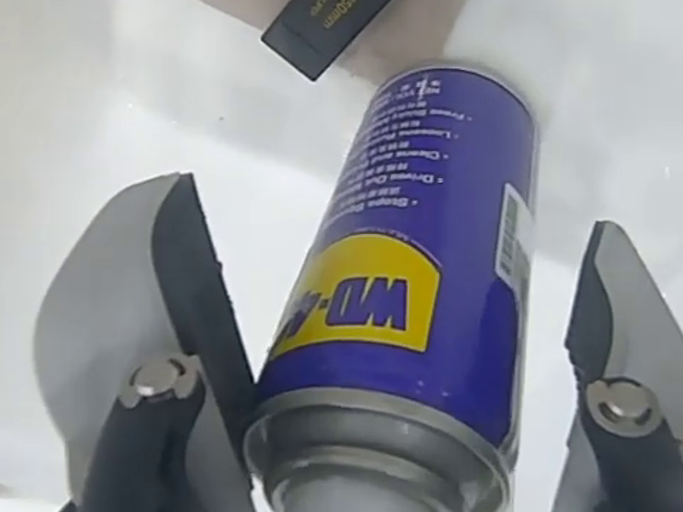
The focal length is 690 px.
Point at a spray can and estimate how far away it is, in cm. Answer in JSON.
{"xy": [381, 444], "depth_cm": 9.8}
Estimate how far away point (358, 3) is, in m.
0.15
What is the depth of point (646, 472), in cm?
8.3
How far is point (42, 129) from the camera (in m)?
0.18
